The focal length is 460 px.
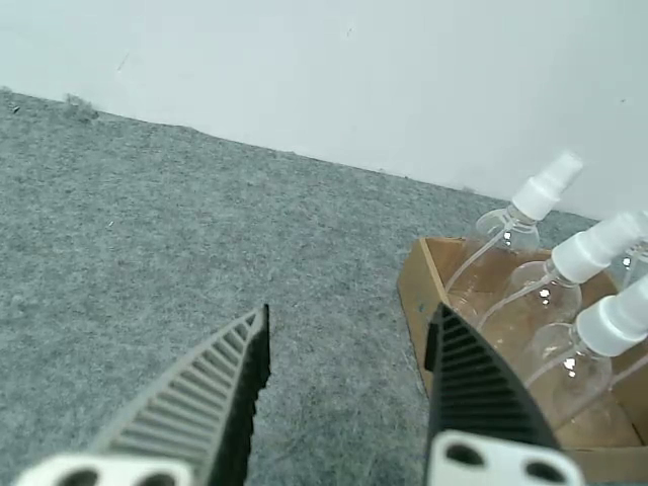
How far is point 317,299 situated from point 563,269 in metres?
0.17

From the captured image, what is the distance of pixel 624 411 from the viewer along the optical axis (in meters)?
0.35

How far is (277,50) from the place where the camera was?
1.455 feet

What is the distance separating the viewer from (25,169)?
1.248 ft

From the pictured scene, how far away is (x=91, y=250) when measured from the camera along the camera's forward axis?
1.104 ft

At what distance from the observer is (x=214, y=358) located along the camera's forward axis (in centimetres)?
10.4

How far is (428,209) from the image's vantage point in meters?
0.48

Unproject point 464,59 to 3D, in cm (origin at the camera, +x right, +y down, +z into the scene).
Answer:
(13.7, -18.4, 44.7)

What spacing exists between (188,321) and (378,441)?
14.7cm

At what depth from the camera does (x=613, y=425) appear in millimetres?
342

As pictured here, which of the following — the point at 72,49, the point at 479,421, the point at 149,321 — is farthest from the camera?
the point at 72,49

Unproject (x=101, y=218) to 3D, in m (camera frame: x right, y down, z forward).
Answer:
(-0.173, -0.023, 0.361)

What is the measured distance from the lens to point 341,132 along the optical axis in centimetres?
50.7

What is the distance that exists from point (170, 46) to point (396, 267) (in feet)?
0.98

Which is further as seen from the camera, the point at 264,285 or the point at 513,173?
the point at 513,173

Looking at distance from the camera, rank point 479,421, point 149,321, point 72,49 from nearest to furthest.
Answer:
point 479,421
point 149,321
point 72,49

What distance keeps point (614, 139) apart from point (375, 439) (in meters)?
0.44

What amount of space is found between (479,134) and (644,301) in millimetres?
335

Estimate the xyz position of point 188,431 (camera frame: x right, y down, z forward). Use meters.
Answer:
(-0.025, 0.034, 0.085)

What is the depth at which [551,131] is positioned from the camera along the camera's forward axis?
0.50 m

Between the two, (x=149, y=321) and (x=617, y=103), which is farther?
(x=617, y=103)

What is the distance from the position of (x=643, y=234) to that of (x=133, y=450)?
0.830ft

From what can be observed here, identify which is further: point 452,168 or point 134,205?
point 452,168
